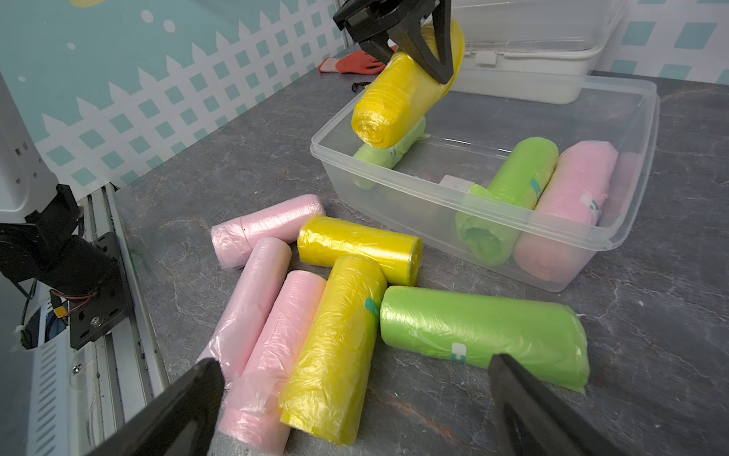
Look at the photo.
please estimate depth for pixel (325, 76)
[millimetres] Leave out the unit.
695
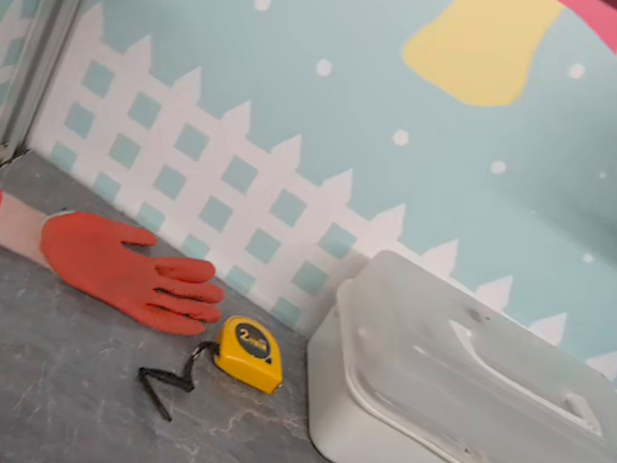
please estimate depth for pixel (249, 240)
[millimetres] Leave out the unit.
633
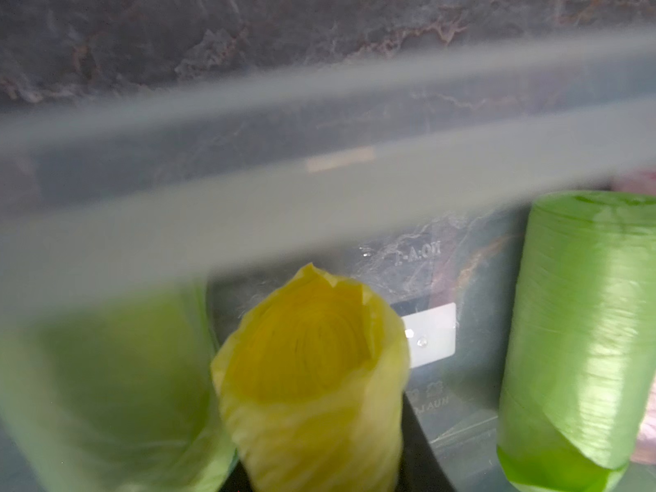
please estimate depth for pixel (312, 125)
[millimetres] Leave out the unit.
99
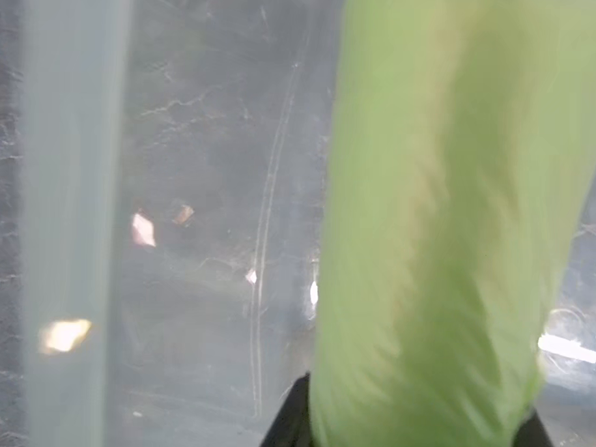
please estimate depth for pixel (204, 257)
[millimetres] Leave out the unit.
170
